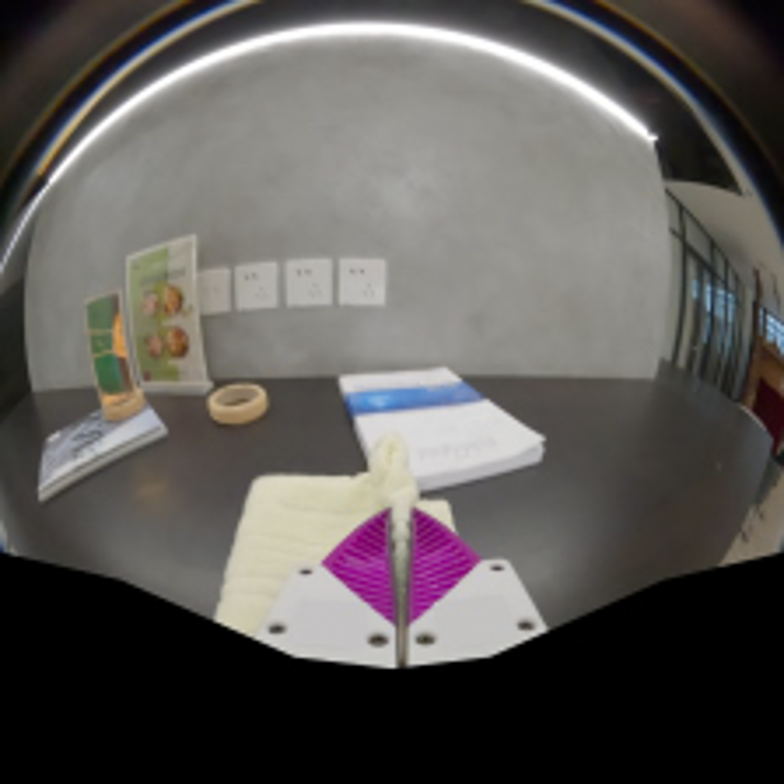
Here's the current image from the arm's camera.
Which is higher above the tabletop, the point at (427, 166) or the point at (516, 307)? point at (427, 166)
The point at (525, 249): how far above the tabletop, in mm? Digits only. 284
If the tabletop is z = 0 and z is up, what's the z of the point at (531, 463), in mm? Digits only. 0
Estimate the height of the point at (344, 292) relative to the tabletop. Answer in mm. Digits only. 169
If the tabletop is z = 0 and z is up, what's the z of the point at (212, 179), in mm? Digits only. 436
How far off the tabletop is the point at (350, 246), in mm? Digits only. 257
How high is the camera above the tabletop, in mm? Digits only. 219
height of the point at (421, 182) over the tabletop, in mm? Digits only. 396
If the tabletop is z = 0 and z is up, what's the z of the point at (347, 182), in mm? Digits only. 388
